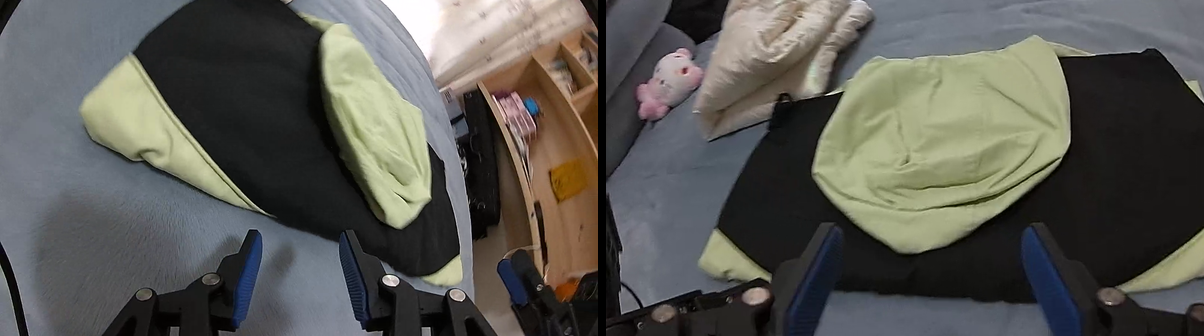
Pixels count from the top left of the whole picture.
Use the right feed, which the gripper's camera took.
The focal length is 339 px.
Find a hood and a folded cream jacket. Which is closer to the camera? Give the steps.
Hood: at (947, 135), depth ≈ 34.0 cm
Folded cream jacket: at (777, 46), depth ≈ 42.9 cm
Depths: 34.0 < 42.9
Closer: hood
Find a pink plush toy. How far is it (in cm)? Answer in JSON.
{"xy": [669, 82], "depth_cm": 67.6}
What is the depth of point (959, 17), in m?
0.571
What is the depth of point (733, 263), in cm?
29.5
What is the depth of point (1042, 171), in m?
0.273
